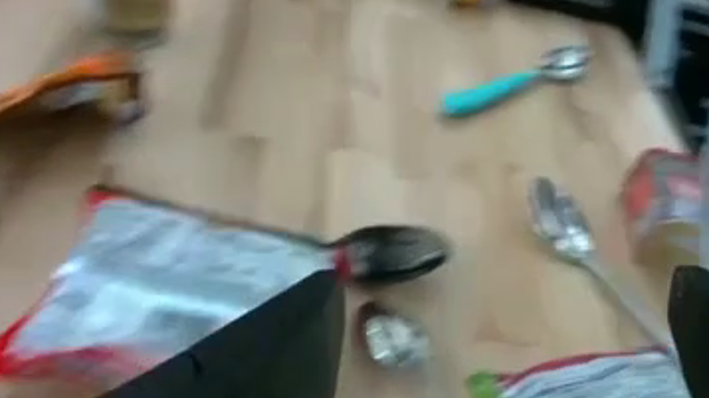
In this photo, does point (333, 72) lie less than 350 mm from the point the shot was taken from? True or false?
False
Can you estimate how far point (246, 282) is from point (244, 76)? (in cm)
21.1
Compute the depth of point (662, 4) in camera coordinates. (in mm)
623
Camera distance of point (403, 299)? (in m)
0.372
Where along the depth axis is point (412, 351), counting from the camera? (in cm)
33.8
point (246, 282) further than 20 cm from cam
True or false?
True
